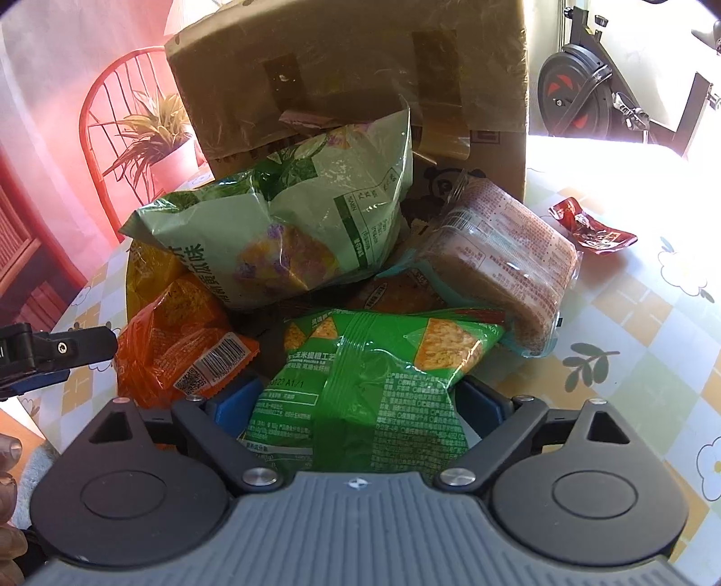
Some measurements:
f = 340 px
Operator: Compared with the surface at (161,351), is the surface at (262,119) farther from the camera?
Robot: yes
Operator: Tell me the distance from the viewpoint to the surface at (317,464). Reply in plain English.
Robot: The surface at (317,464) sits 0.100 m from the camera.
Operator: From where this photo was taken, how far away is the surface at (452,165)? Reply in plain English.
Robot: The camera sees the surface at (452,165) at a depth of 0.219 m.
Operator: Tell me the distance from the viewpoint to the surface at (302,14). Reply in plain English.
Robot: The z-distance from the camera to the surface at (302,14) is 0.160 m.
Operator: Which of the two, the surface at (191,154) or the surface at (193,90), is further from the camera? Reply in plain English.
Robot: Comparing how far the surface at (191,154) and the surface at (193,90) are from the camera, the farther is the surface at (191,154).
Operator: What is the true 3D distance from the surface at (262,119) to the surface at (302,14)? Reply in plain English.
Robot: The segment joining the surface at (262,119) and the surface at (302,14) has a length of 0.095 m.
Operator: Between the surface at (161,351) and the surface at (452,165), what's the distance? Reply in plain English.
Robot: The straight-line distance between the surface at (161,351) and the surface at (452,165) is 0.228 m.
